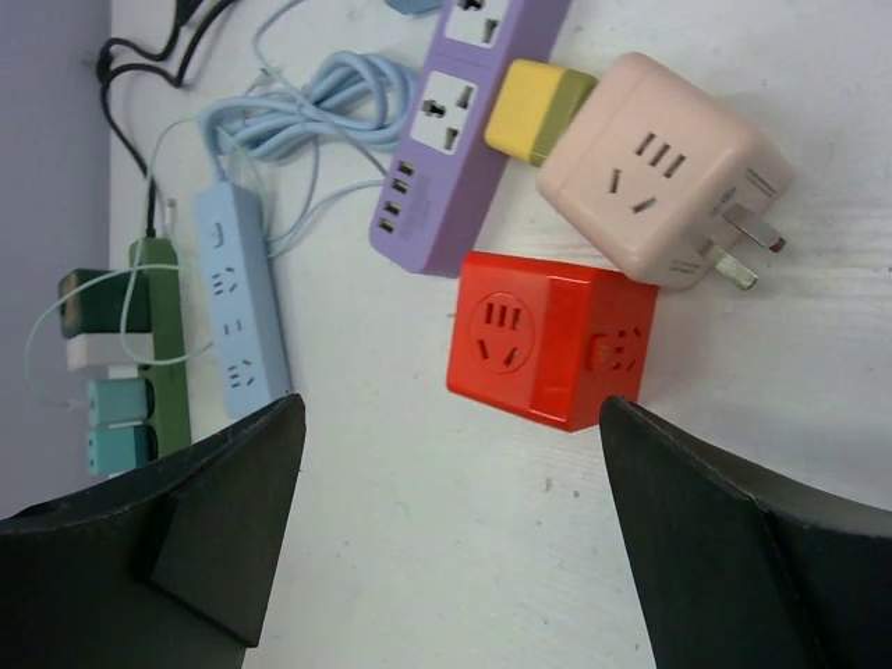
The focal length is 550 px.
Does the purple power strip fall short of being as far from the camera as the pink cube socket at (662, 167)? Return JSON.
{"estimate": "no"}

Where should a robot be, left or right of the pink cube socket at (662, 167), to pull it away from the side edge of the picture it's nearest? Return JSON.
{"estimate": "left"}

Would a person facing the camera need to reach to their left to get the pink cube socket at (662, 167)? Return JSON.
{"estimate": "yes"}

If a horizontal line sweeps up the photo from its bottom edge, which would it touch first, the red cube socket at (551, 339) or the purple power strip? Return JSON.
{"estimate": "the red cube socket"}

